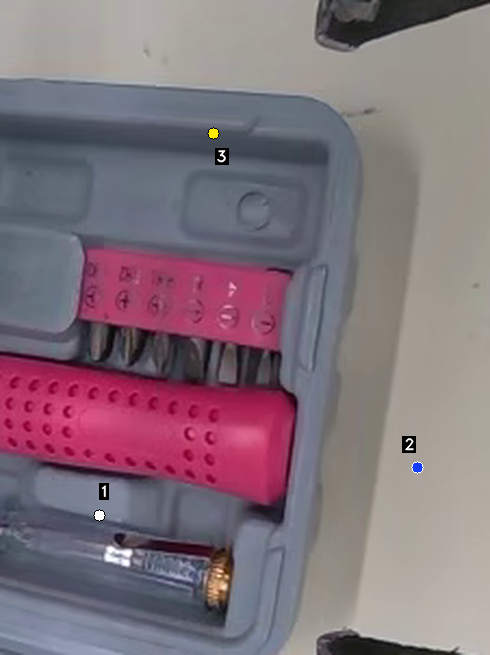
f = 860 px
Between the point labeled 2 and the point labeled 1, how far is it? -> ~0.071 metres
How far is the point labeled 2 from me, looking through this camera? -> ~0.178 metres
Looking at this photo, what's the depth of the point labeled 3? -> ~0.176 metres
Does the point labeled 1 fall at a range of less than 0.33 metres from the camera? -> Yes
